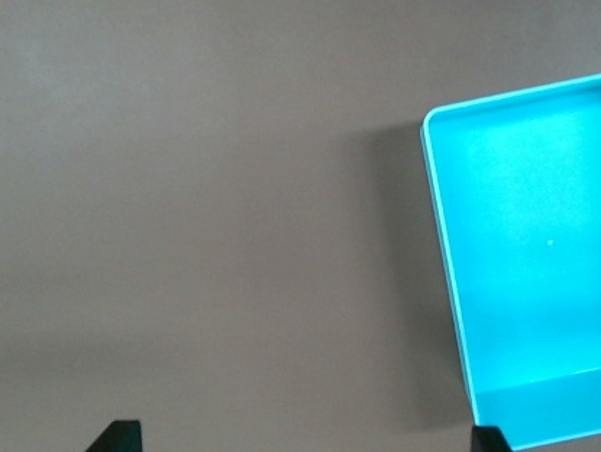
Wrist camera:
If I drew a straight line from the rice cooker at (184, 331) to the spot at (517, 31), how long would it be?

rice cooker not found

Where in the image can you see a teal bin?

(448, 264)

